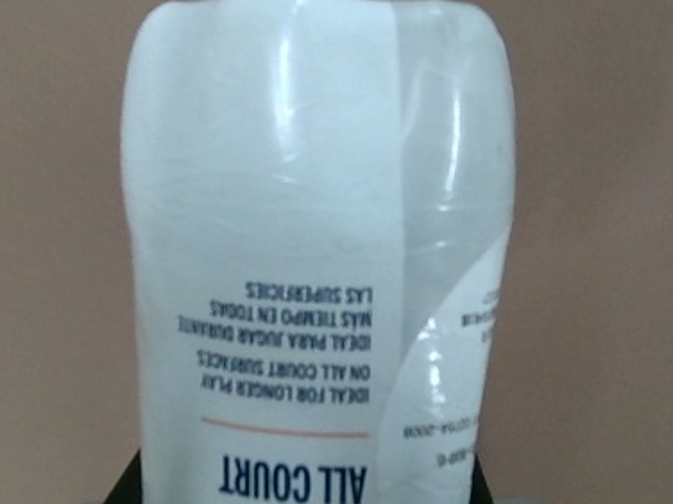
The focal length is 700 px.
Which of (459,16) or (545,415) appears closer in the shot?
(459,16)

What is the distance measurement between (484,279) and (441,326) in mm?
11

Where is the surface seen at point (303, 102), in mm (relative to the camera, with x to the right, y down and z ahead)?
(-5, -24, 108)

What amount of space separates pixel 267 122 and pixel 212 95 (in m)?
0.01

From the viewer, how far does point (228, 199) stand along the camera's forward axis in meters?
0.11

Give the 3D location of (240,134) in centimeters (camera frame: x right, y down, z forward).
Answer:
(-1.5, -1.9, 10.9)

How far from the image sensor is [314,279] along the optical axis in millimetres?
111

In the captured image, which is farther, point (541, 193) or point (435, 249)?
point (541, 193)

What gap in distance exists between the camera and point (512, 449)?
0.23 m

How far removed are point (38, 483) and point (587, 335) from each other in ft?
0.61

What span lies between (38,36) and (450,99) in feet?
0.48

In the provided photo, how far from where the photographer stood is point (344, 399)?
11.4 cm

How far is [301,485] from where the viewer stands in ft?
0.38

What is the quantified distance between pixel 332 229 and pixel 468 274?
2.5 centimetres

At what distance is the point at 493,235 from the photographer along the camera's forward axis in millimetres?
117

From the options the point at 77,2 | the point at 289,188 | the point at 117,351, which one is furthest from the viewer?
the point at 117,351

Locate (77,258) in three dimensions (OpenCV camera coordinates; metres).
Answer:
(-0.080, 0.002, 0.217)

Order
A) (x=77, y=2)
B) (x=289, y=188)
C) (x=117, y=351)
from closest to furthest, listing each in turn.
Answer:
(x=289, y=188) → (x=77, y=2) → (x=117, y=351)

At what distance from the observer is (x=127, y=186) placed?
119 mm

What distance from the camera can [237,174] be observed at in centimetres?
10.9

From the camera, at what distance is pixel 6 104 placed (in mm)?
206

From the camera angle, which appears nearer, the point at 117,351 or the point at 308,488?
the point at 308,488

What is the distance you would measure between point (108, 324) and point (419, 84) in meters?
0.15
